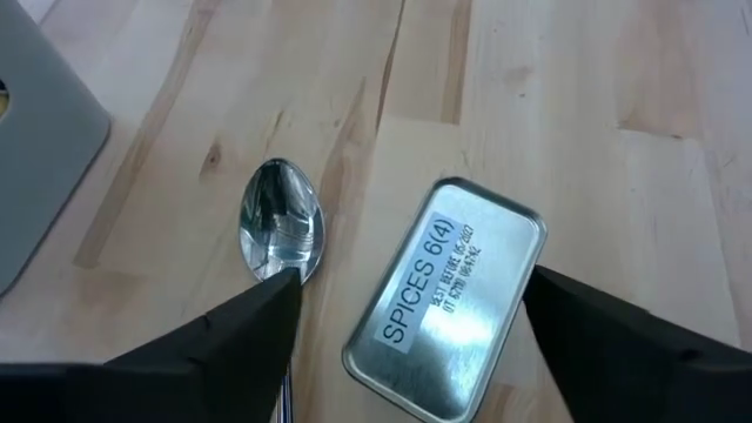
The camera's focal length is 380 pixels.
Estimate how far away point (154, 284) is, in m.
0.174
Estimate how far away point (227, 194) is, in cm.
19.2
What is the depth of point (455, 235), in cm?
10.0
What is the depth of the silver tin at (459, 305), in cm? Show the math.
Real size ≈ 3.3 cm
Opposite edges: (388, 267), (508, 331)
Size in the image = √((508 - 388)² + (331 - 267)²) = 136 px
Depth = focal length · real size / size in the image = 380 · 3.3 / 136 = 9.2 cm
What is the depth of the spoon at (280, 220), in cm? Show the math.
Real size ≈ 3.7 cm
Opposite edges: (240, 220), (323, 220)
Size in the image = 323 - 240 = 83 px
Depth = focal length · real size / size in the image = 380 · 3.7 / 83 = 16.9 cm
